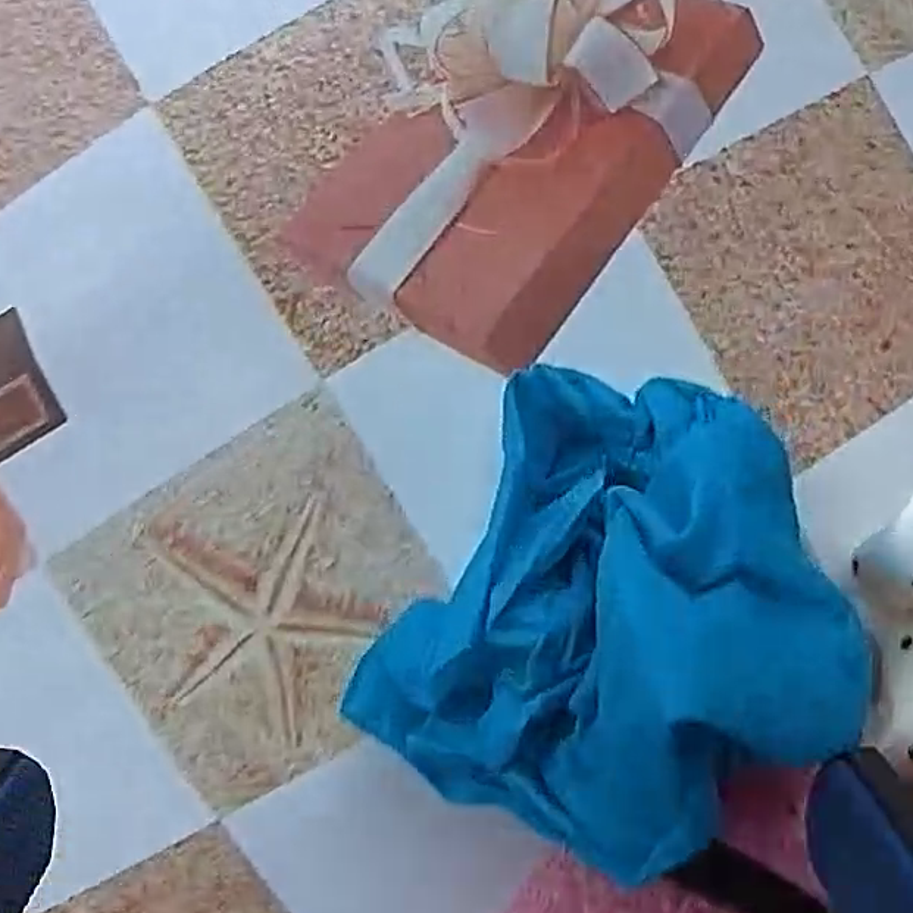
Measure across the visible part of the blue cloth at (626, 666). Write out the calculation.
Real size ≈ 7.1 cm
Edges: (538, 831), (760, 418)
Apparent size = √((760 − 538)² + (831 − 418)²) = 469 px
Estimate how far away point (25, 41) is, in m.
0.152
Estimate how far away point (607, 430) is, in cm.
14.2
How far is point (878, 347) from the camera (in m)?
0.167
